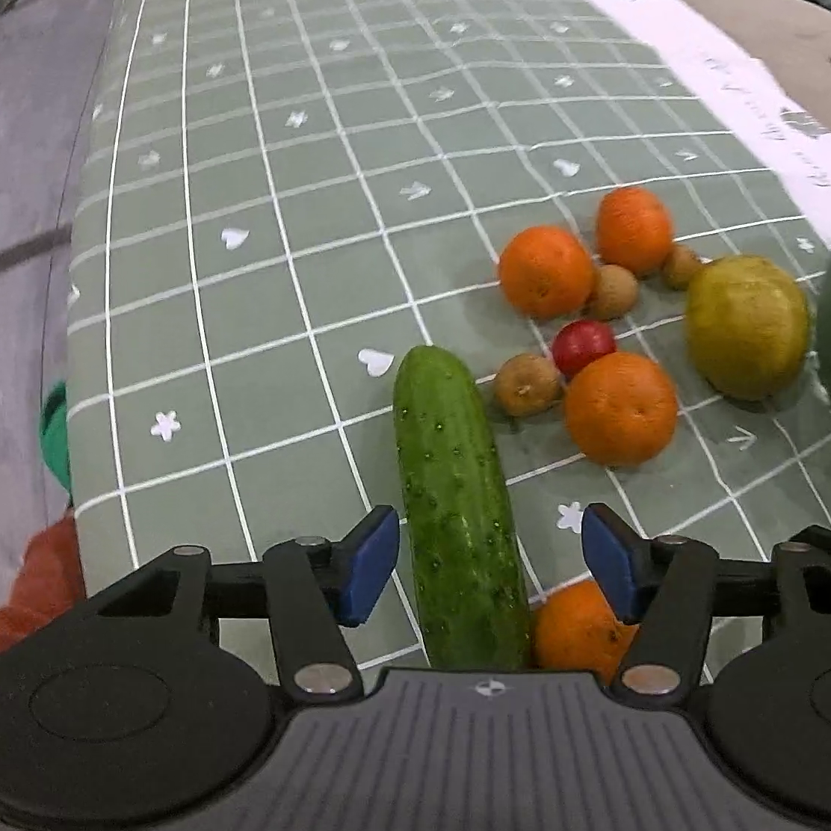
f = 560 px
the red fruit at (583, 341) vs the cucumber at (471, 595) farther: the red fruit
